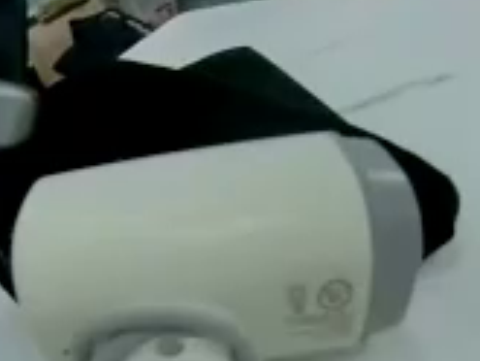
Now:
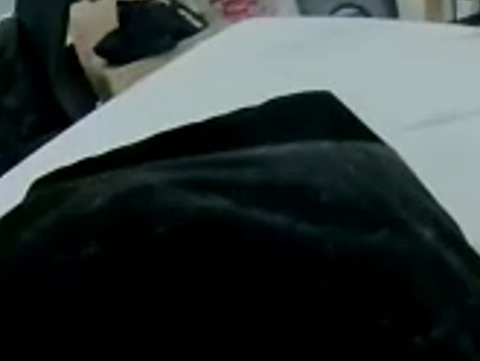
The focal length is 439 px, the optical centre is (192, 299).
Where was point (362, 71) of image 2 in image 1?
[277, 34]
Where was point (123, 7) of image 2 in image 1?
[76, 25]
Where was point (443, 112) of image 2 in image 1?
[317, 49]
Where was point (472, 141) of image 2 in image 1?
[334, 62]
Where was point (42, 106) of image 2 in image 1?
hidden
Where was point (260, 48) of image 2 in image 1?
[189, 34]
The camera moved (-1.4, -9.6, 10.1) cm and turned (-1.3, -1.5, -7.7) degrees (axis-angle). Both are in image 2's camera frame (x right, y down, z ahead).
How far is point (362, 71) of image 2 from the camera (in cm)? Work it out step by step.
In image 1: (277, 34)
Lens distortion: too large to triangulate
Estimated depth ≈ 33.2 cm
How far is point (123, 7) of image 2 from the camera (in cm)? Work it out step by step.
In image 1: (76, 25)
Lens distortion: too large to triangulate
Estimated depth ≈ 158.0 cm
